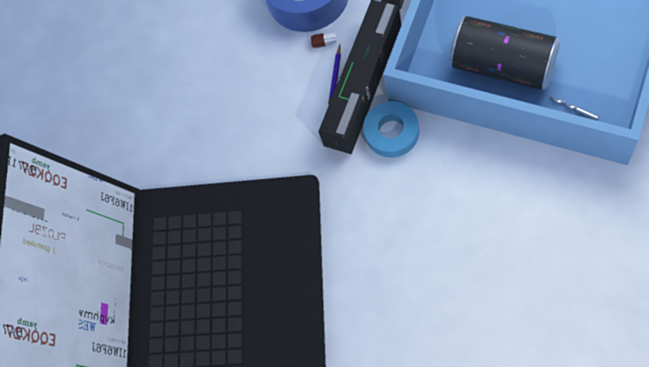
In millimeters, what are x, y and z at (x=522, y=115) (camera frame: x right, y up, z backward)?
(230, 79, -1056)

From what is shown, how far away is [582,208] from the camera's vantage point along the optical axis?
106.9 cm

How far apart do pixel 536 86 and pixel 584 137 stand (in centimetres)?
8.9

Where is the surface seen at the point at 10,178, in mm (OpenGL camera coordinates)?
(-336, 5, -974)

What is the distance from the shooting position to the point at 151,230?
1127mm

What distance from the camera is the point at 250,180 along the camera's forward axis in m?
1.133

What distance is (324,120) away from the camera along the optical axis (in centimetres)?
110.6

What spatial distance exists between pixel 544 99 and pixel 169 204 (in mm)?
483

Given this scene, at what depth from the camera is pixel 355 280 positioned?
1.078m

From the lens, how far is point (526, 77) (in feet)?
3.568

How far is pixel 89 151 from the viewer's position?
1.194m

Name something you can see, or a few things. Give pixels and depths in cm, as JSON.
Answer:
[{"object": "plug", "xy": [322, 40], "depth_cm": 118.7}]

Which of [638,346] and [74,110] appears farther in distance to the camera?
[74,110]

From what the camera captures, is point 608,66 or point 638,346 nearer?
point 638,346

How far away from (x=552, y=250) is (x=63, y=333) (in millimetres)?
559

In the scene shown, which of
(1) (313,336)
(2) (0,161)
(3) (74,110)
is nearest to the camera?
(2) (0,161)

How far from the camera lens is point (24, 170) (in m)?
0.994
